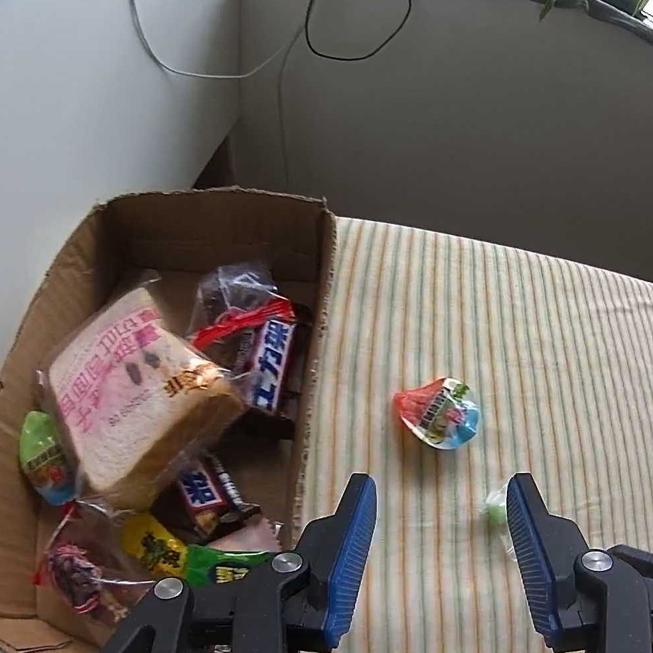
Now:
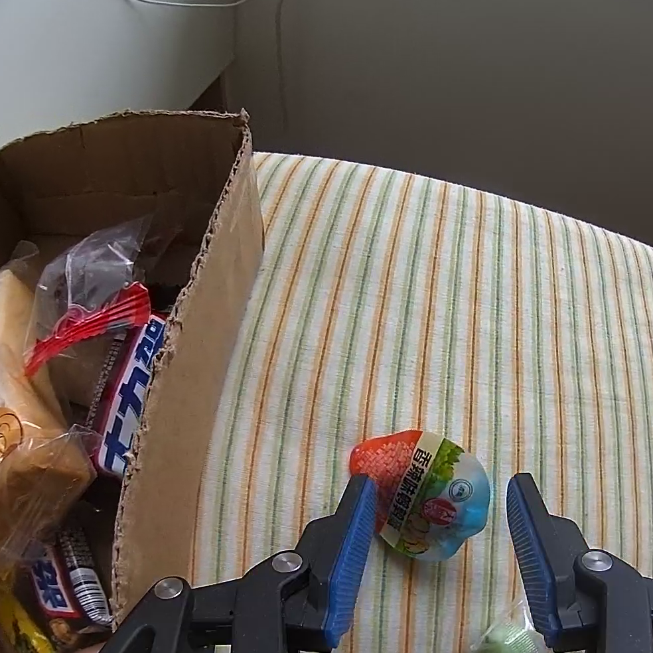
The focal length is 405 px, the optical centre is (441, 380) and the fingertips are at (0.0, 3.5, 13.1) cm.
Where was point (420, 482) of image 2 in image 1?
[443, 403]
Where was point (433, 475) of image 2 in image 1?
[450, 398]
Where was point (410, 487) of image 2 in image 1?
[435, 404]
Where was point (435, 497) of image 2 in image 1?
[452, 407]
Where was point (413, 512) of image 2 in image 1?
[439, 415]
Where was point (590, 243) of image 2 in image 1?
[535, 266]
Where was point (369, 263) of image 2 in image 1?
[393, 288]
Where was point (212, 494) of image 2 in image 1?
[311, 427]
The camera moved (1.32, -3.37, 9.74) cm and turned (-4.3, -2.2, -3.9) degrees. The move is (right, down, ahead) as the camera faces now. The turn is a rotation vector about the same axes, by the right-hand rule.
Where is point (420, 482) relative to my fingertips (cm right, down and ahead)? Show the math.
In image 1: (443, 403)
Lens distortion: small
Corrected for the turn = (443, 403) rotated by (4.3, 2.2, 3.9) degrees = (458, 373)
Shift in y = 373 − 482 = -109 px
Pixels from centre = 373 − 380 = -7 px
Depth = (focal length × move down − pixels from centre × move ahead) / shift = (405 × (-3.37) − (-7) × 9.74) / (-109) = (-1364.85 − (-68.18)) / (-109) = -1296.67 / (-109) = 11.9 cm
Right of the camera = (x − centre x) × depth / focal length = (420 − 441) × 11.9 / 405 = -0.6 cm
Down from the camera = (y − centre y) × depth / focal length = (482 − 380) × 11.9 / 405 = 3.0 cm
Offset = (right, down, depth) − fingertips = (-0.6, 3.0, 11.9) − (0.0, 3.5, 13.1) = (-0.6, -0.5, -1.2) cm
Between the fingers? yes
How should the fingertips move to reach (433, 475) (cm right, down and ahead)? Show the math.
In image 1: (450, 398)
Lens distortion: small
Corrected for the turn = (450, 398) rotated by (4.3, 2.2, 3.9) degrees = (465, 369)
Shift in y = 369 − 475 = -106 px
Pixels from centre = 369 − 380 = -11 px
Depth = (focal length × move down − pixels from centre × move ahead) / shift = (405 × (-3.37) − (-11) × 9.74) / (-106) = (-1364.85 − (-107.14)) / (-106) = -1257.71 / (-106) = 11.9 cm
Right of the camera = (x − centre x) × depth / focal length = (433 − 441) × 11.9 / 405 = -0.2 cm
Down from the camera = (y − centre y) × depth / focal length = (475 − 380) × 11.9 / 405 = 2.8 cm
Offset = (right, down, depth) − fingertips = (-0.2, 2.8, 11.9) − (0.0, 3.5, 13.1) = (-0.2, -0.7, -1.2) cm
Between the fingers? yes
